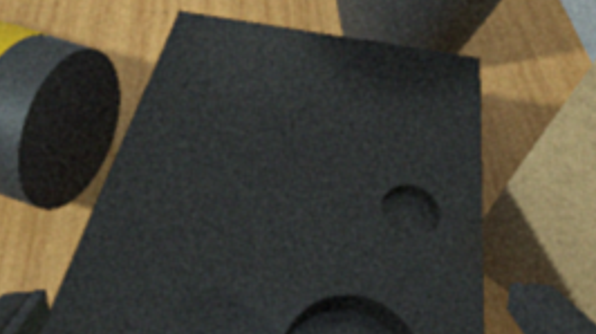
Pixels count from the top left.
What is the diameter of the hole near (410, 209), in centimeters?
1.3

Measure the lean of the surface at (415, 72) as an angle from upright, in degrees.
90

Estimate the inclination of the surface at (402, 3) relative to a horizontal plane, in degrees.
80

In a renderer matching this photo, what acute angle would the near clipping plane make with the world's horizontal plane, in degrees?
33

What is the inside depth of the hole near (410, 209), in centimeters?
0.4

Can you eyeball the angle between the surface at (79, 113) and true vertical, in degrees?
0

